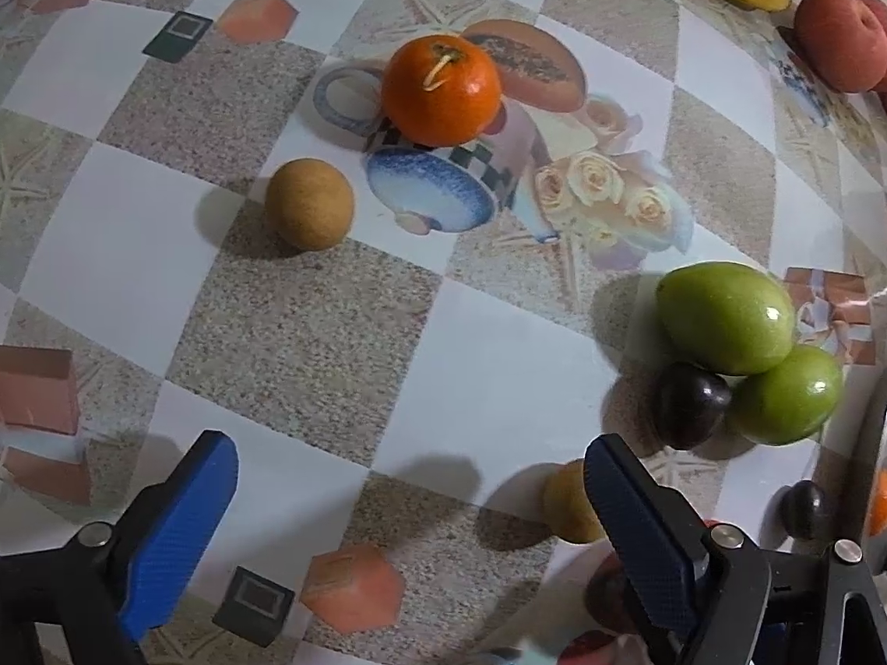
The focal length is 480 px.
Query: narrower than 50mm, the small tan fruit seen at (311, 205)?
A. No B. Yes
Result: B
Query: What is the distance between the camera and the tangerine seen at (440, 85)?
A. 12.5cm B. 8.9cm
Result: A
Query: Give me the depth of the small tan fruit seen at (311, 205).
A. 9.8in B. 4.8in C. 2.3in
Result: B
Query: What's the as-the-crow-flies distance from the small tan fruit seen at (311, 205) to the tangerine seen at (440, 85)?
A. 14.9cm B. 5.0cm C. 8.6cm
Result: B
